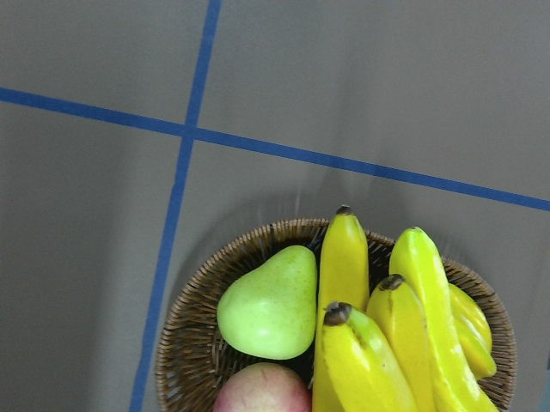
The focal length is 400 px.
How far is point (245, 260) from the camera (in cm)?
32.4
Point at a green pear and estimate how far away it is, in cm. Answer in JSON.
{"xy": [268, 308], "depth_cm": 28.0}
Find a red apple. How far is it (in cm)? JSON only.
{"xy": [266, 386], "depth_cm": 29.2}
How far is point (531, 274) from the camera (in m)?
0.401
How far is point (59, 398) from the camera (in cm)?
32.5
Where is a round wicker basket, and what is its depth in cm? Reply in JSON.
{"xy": [195, 360], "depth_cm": 33.1}
